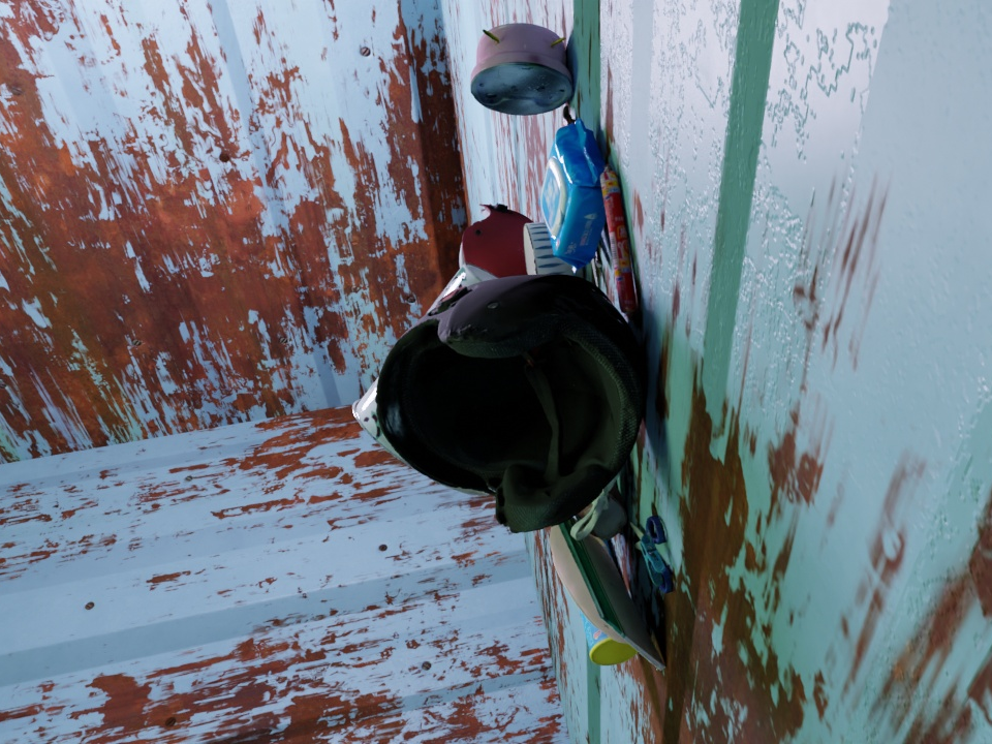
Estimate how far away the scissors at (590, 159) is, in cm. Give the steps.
Edge pixels: (566, 105), (596, 256)
Real size parallel to the image plane: about 18.4 cm
Size in pixels = sqrt((596 - 566)^2 + (256 - 105)^2) = 154 px
Focal length: about 950 px
Distance from the camera = focal length * real size / size in pixels = 950 * 18.4 / 154 = 113.5 cm
